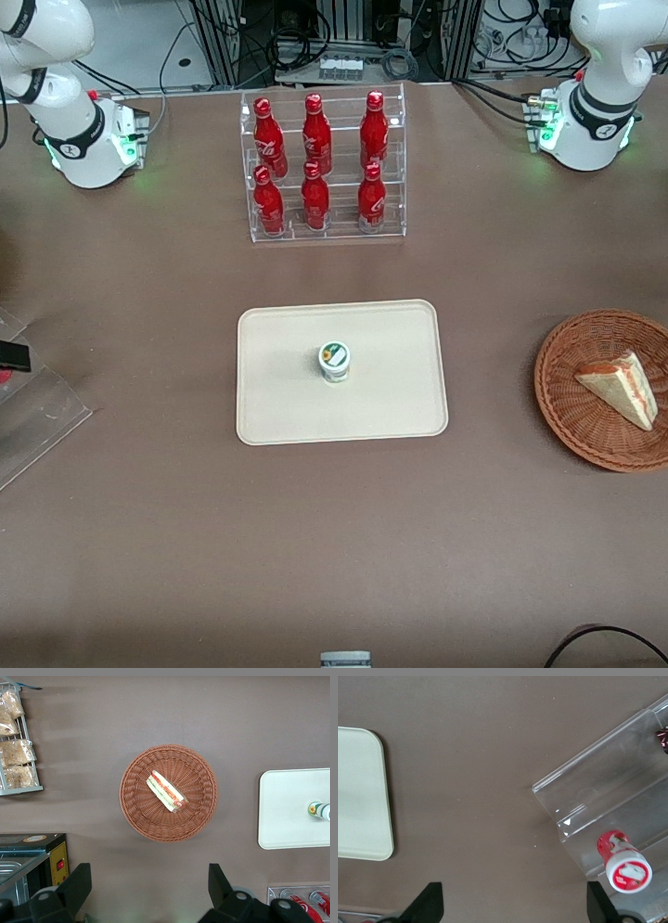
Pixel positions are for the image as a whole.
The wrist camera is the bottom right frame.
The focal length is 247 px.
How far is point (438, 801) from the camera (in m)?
0.47
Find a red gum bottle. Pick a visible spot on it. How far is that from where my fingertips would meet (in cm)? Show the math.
Where the fingertips would meet: at (515, 883), depth ≈ 15.5 cm
Red gum bottle: at (624, 862), depth ≈ 30.2 cm
Forward = object depth - fingertip depth = 30.2 - 15.5 = 14.7 cm
Right of the fingertips ≈ 12.4 cm
Down from the fingertips ≈ 2.5 cm
Straight-line distance = sqrt(forward^2 + right^2 + down^2) = sqrt(14.7^2 + 12.4^2 + 2.5^2) = 19.4 cm
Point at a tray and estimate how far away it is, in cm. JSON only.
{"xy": [356, 806], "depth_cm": 47.9}
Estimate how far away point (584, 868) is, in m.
0.50
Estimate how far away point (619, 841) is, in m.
0.35
